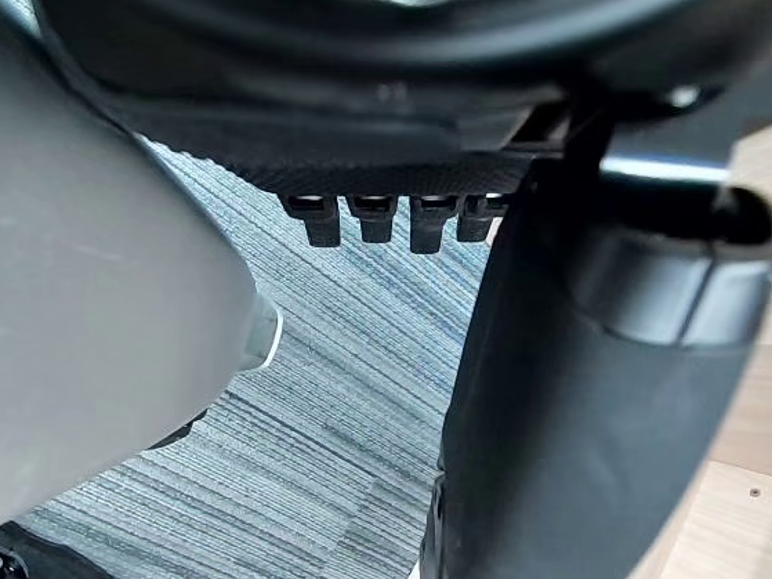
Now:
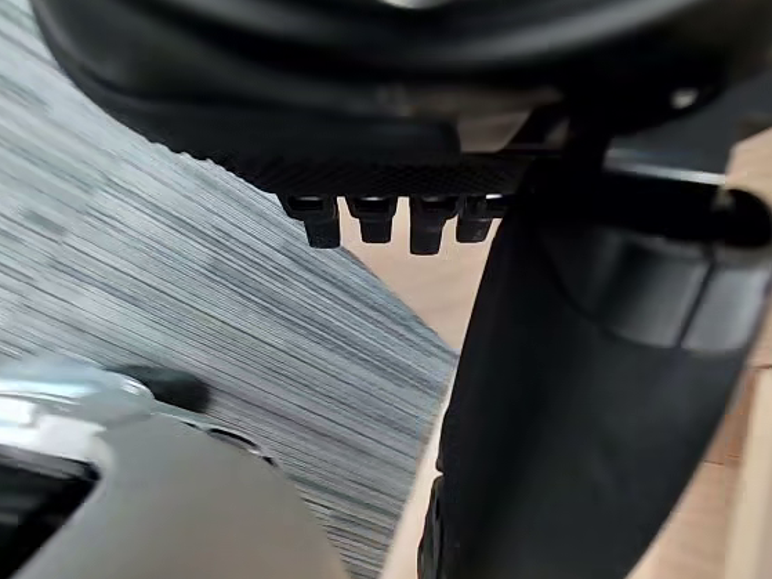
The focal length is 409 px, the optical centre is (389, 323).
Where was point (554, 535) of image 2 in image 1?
on the gripper
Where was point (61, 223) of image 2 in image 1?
hidden
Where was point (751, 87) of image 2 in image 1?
on the gripper
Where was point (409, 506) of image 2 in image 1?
hidden
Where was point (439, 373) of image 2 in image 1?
hidden
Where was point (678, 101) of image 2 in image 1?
on the gripper
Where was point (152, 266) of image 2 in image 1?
hidden
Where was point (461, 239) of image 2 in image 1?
on the gripper
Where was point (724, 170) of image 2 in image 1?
on the gripper
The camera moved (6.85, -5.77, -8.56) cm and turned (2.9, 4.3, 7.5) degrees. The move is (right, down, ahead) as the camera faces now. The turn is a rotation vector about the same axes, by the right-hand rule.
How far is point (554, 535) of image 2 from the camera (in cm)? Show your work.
In image 1: it moves with the camera, so can't triangulate
Depth by eye ≈ 5.9 cm
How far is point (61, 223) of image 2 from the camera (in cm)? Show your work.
In image 1: hidden, so can't triangulate
Depth by eye ≈ 49.0 cm
